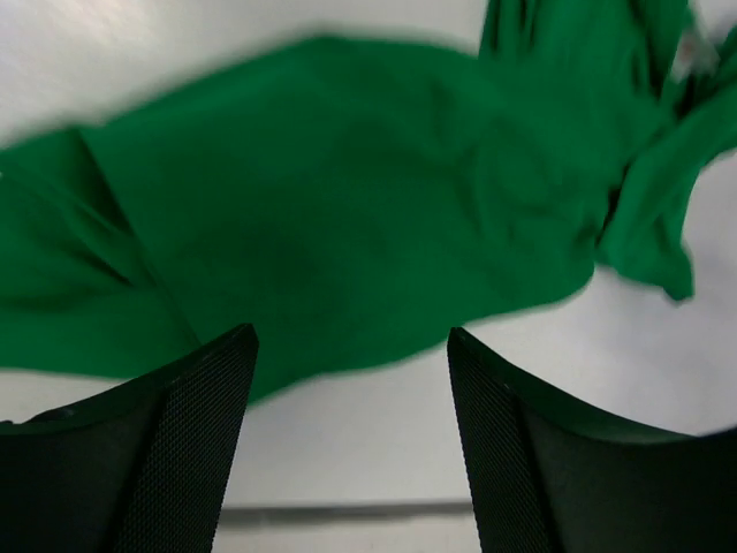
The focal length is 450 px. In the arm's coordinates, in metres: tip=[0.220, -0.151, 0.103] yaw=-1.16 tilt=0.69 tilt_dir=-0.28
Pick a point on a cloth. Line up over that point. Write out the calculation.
Cloth: at (344, 207)
Where the gripper would land: (270, 255)
Error right in the picture ~ 0.041 m
Error up in the picture ~ 0.021 m
Picture right, in the arm's axes = (cos(yaw), sin(yaw)) = (cos(-1.16), sin(-1.16)) = (0.399, -0.917)
Picture up, in the arm's axes = (-sin(yaw), cos(yaw)) = (0.917, 0.399)
Move = error right * picture right + error up * picture up = 0.041 * (0.399, -0.917) + 0.021 * (0.917, 0.399) = (0.036, -0.029) m
Target = tip + move = (0.220, -0.151) + (0.036, -0.029) = (0.256, -0.180) m
Distance to move = sqrt(0.036**2 + (-0.029)**2) = 0.046 m
Lined up already (within 0.02 m)? 0.046 >= 0.02, so no
